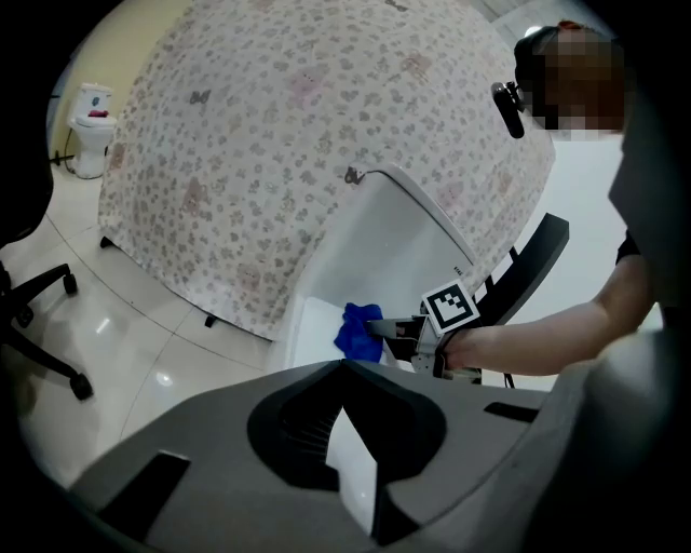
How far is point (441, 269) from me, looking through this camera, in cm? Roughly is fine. 36
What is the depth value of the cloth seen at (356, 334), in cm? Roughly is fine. 29
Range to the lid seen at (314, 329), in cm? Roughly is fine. 25
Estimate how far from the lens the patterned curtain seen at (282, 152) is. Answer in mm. 376
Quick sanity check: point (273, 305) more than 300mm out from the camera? Yes.
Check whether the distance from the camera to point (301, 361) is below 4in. No.
